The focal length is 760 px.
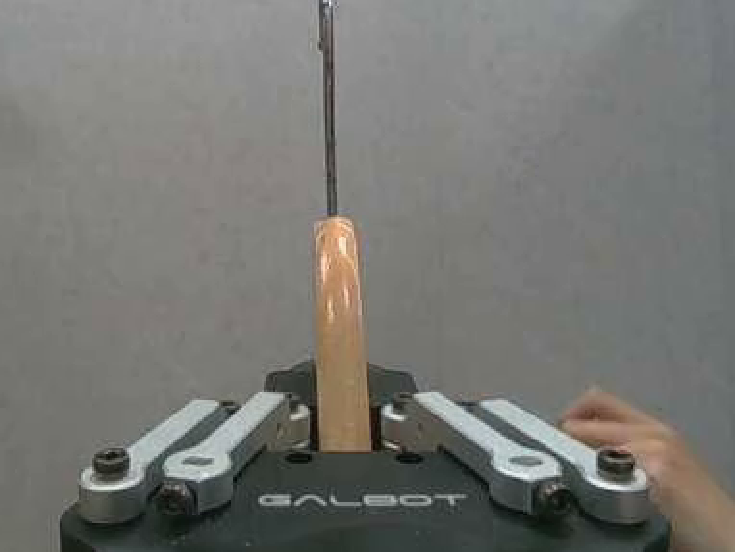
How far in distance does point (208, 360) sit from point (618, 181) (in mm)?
976

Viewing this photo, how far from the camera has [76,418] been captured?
1478 millimetres

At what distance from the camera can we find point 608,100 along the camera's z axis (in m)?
1.736

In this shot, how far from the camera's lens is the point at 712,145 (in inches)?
69.29

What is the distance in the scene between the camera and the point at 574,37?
5.715 feet

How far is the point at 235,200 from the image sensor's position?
157.5cm

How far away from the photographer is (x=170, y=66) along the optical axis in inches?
62.48

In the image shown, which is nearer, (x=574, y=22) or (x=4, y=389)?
(x=4, y=389)

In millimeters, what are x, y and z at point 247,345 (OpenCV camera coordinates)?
(-247, 140, 1545)

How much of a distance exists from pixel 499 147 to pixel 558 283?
1.060ft

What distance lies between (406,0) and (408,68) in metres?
0.164

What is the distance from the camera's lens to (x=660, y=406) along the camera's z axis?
156.2 cm

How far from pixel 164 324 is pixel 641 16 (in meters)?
1.297

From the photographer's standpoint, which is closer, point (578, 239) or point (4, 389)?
point (4, 389)

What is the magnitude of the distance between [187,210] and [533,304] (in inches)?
29.93

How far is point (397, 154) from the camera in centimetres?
164.2

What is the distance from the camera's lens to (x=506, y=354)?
5.335ft

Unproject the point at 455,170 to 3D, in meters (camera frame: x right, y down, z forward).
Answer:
(0.189, -0.234, 1.658)

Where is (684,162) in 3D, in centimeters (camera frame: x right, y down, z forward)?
(71.0, -25.9, 174.4)

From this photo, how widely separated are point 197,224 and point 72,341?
13.67 inches
